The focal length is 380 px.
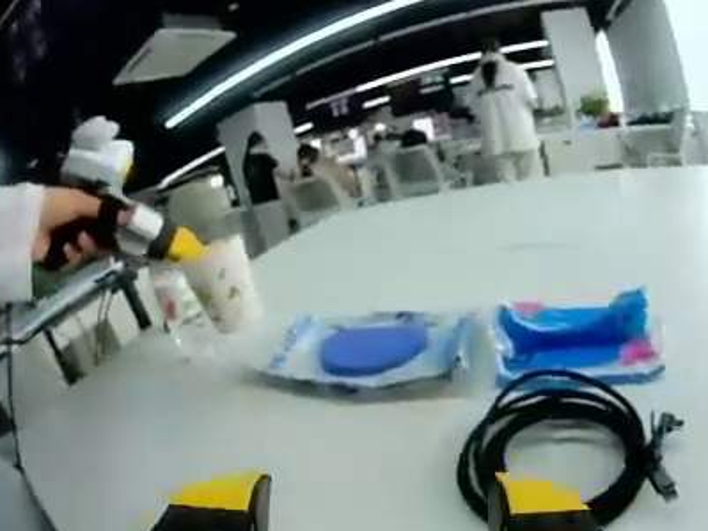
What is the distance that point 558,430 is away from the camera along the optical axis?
18.7cm

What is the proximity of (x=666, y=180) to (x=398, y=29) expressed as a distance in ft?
16.262

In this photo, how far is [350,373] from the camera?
0.311 metres

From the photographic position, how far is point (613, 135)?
2.523 metres

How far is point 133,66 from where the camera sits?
2.513 meters

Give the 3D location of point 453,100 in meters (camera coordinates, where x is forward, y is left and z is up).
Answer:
(3.077, -0.872, 1.506)

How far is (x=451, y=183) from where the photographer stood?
2774 millimetres

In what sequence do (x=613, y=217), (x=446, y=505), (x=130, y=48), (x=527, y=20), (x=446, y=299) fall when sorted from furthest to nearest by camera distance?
(x=527, y=20), (x=130, y=48), (x=613, y=217), (x=446, y=299), (x=446, y=505)

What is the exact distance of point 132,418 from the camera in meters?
0.354

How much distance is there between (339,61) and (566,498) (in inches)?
230.49

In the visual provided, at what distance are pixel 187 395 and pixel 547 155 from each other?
3.164 meters

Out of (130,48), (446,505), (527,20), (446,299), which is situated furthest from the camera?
(527,20)

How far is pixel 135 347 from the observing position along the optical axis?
1.976ft

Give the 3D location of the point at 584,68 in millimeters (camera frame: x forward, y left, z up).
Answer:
(4126, -3242, 2945)

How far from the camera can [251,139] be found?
3.527 meters

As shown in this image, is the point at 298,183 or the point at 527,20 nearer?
the point at 298,183

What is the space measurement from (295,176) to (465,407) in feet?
10.335

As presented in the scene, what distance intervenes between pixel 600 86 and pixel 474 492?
5.920 m

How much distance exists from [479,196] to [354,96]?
2.986m

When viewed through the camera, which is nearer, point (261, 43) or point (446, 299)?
point (446, 299)

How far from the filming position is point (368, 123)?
11.624 feet

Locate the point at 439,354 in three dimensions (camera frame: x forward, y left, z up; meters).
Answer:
(0.296, -0.070, -0.072)

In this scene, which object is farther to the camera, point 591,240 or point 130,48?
point 130,48
